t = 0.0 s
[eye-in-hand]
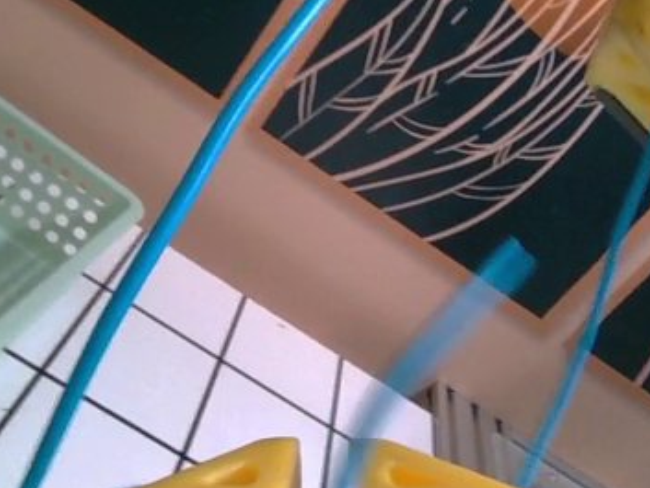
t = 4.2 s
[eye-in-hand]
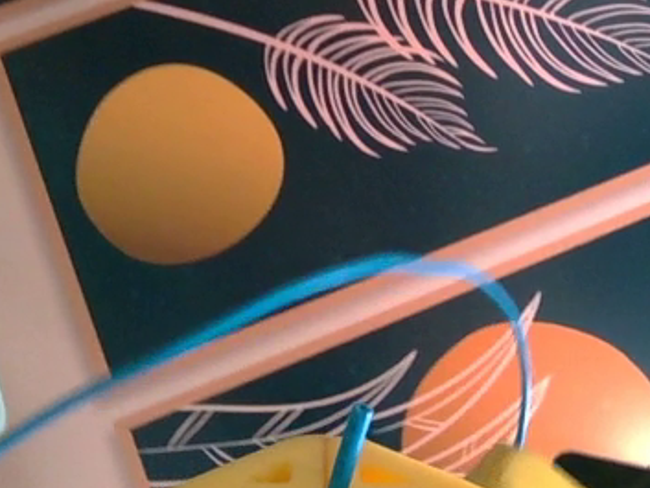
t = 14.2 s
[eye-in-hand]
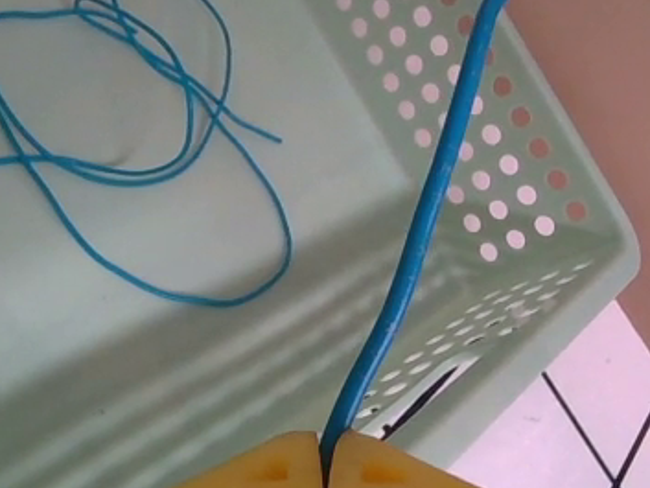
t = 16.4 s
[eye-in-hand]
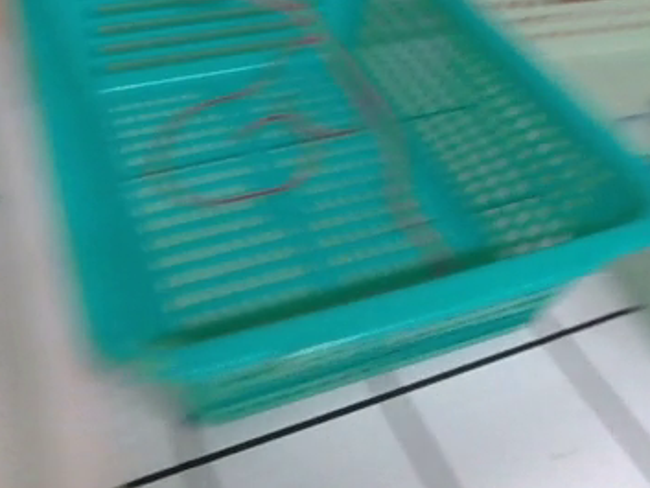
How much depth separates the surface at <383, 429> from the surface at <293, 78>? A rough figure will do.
around 8 inches
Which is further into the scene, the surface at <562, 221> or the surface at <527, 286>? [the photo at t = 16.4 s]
the surface at <562, 221>
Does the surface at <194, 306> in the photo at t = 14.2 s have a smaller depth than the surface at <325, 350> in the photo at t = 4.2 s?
yes
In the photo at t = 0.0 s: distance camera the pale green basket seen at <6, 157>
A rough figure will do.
around 19 inches
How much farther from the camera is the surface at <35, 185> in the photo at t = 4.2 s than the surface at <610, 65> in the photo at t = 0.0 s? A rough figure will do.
20 inches
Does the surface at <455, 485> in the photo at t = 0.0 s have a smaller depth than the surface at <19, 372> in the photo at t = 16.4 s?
yes
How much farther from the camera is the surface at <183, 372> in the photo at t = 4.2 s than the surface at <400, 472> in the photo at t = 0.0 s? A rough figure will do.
21 inches
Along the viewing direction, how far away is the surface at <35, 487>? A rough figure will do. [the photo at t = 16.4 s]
around 10 inches
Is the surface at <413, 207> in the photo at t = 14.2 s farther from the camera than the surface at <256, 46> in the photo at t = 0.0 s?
no
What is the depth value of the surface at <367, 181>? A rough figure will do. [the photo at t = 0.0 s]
around 25 inches
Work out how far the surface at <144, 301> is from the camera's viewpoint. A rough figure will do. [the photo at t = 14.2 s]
around 10 inches
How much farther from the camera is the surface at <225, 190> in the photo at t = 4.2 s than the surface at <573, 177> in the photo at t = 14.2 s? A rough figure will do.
13 inches
